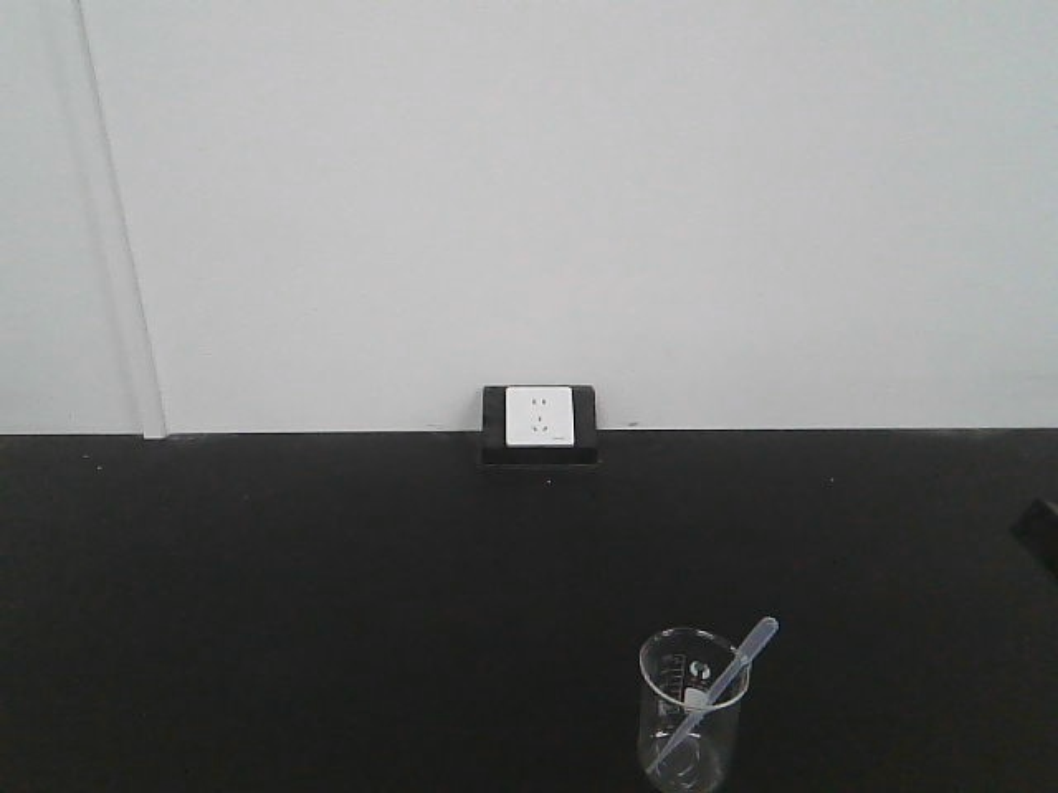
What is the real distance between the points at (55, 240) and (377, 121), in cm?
42.1
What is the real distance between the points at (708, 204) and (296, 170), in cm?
49.2
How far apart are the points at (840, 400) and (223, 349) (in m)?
0.823
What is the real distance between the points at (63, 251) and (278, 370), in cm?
28.8
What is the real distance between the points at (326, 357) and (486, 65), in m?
0.412
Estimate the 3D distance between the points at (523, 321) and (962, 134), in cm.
56.8
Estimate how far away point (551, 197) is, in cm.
97.5
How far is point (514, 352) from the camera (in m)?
1.063
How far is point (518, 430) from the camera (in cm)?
102.5
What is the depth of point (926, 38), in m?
0.909
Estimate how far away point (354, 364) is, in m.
1.057
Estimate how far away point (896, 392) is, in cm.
110.3
